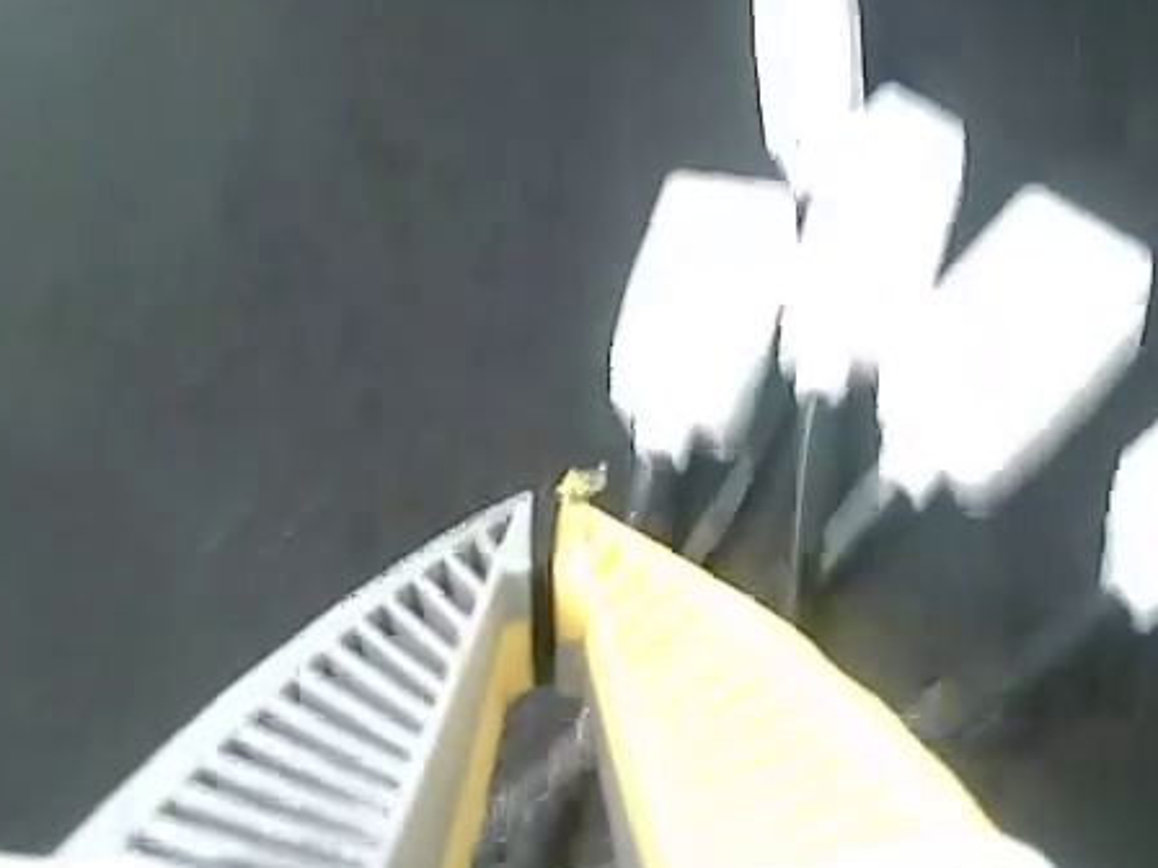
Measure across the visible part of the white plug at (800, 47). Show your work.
Actual size ≈ 2.5 cm
Endpoints: (755, 51), (860, 43)
Apparent size = √((860 − 755)² + (51 − 43)²) = 105 px
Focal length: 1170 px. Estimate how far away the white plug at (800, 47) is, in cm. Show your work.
Depth = focal length × actual size / apparent size = 1170 × 2.5 / 105 = 27.9 cm
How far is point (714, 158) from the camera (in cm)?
29.0
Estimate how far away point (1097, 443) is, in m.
0.234
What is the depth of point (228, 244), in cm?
31.1
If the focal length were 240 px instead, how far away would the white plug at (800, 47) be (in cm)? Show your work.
Depth = focal length × actual size / apparent size = 240 × 2.5 / 105 = 5.7 cm
